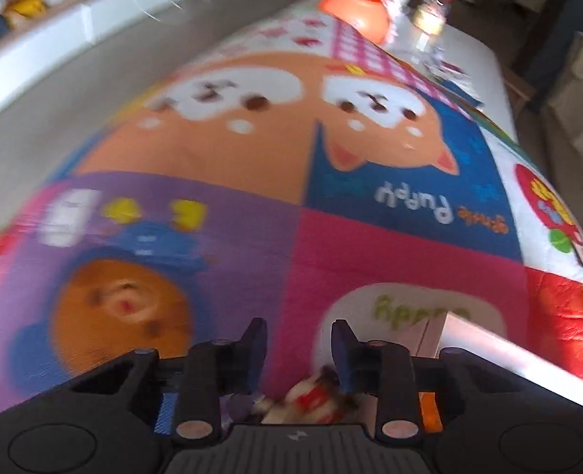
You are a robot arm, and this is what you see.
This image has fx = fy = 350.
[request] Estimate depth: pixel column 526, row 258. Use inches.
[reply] 9.9 inches.
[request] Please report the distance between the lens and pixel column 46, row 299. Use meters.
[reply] 0.174 meters.
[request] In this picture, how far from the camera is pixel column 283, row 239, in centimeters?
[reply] 22.3 centimeters.
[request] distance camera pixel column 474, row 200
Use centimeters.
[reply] 27.1 centimeters.
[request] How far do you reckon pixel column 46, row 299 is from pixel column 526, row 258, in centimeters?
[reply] 36.4 centimeters.
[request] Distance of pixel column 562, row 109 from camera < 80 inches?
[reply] Yes.
